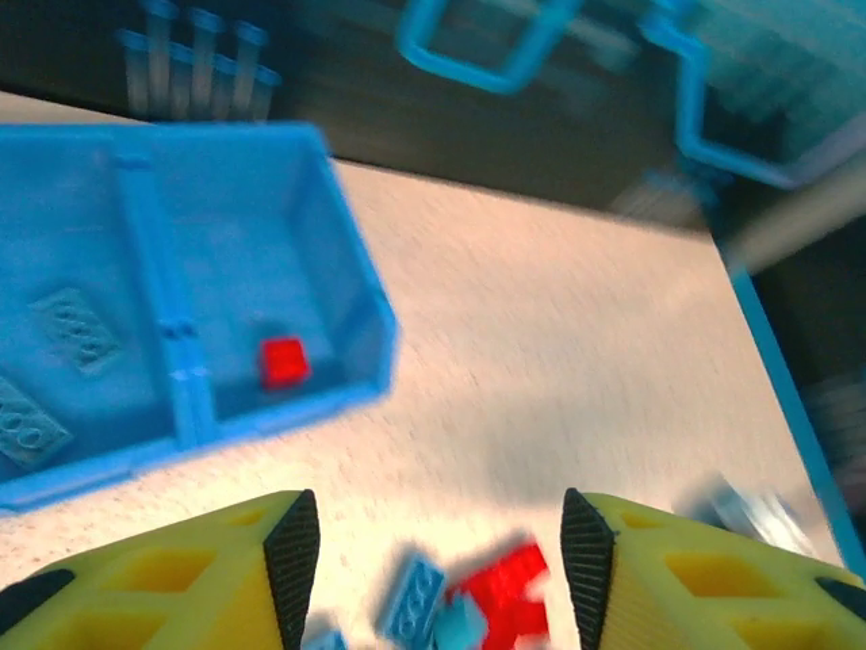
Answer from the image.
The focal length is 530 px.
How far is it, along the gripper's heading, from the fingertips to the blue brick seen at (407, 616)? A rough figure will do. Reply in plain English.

The approach-axis offset between the TCP and the blue brick seen at (407, 616) is 0.19 meters.

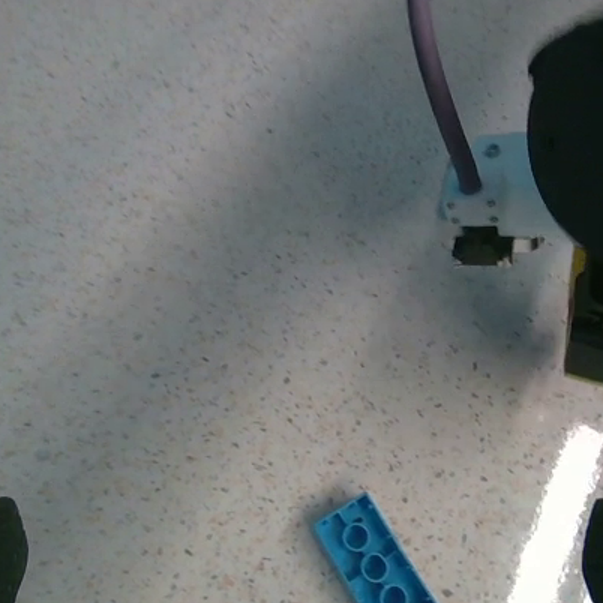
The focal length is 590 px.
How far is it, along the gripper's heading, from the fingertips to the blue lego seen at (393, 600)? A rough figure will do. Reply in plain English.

The approach-axis offset between the TCP and the blue lego seen at (393, 600) is 0.12 meters.

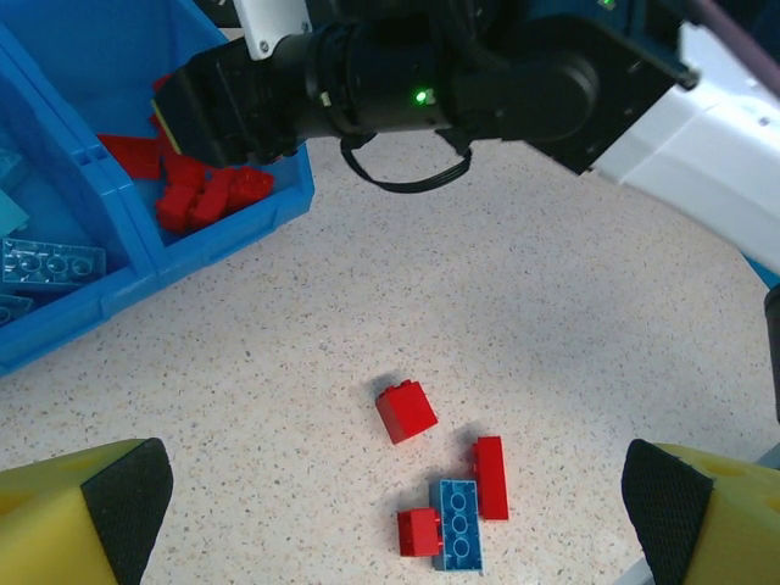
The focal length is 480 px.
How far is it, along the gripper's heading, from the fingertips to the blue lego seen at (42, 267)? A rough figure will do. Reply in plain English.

The approach-axis offset between the TCP and the blue lego seen at (42, 267) is 0.24 meters.

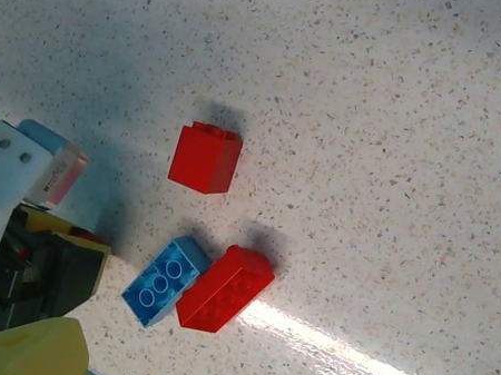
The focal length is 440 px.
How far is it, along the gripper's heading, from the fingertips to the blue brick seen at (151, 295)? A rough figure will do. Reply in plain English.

The approach-axis offset between the TCP and the blue brick seen at (151, 295) is 0.18 meters.

